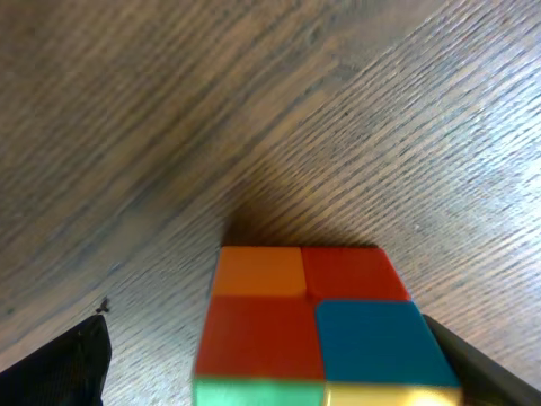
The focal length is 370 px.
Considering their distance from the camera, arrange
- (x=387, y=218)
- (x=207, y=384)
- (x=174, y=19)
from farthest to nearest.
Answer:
(x=387, y=218) → (x=174, y=19) → (x=207, y=384)

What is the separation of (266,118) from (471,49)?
0.05m

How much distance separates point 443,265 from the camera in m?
0.12

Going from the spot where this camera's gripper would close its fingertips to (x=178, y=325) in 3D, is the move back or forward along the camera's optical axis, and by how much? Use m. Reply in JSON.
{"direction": "forward", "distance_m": 0.030}

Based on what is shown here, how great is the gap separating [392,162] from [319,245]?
0.03 metres

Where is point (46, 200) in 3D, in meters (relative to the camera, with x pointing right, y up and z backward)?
(-0.068, 0.001, -0.107)

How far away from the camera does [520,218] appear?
0.358 feet

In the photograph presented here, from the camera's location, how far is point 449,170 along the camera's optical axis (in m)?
0.10

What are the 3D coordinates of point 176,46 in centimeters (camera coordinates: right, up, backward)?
(-2.4, 4.0, -9.1)

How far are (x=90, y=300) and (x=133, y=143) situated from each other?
0.193 ft

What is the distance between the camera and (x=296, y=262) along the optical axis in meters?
0.10

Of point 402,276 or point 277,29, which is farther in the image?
point 402,276

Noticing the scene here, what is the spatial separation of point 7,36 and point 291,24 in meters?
0.07

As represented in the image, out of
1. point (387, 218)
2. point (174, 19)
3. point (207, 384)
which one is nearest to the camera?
point (207, 384)

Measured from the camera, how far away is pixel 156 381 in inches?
5.33

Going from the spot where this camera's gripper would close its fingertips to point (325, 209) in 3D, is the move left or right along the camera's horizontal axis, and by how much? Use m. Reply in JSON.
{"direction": "right", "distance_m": 0.022}

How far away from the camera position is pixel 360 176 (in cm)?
10.5

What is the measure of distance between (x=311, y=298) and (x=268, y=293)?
0.034 feet

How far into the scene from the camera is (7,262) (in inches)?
4.55

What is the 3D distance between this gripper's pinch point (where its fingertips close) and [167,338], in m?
0.05

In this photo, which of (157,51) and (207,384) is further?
(157,51)

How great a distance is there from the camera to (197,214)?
0.358 feet

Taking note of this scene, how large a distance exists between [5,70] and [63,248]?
5.5 centimetres

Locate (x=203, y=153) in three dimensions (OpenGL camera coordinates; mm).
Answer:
(-19, 14, -102)

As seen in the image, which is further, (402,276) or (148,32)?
(402,276)

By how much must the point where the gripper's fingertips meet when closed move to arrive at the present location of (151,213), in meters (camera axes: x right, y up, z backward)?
(-0.030, 0.031, -0.014)

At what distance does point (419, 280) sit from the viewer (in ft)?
0.39
